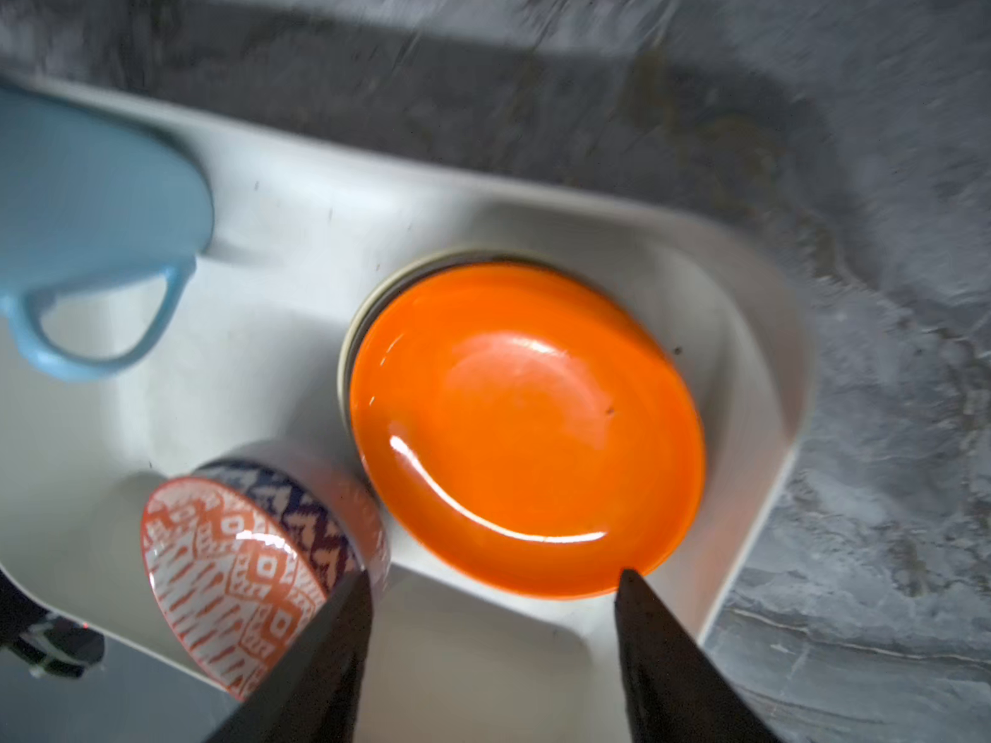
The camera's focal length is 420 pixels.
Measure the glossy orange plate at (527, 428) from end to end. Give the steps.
Actual size ≈ 14.7 cm
Endpoints: (393, 299), (658, 564)
Size in pixels = √((658 − 393)² + (564 − 299)²) = 375 px
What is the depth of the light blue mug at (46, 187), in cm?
15.3
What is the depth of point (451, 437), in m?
0.198
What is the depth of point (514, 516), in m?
0.201
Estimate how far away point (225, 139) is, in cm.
22.2
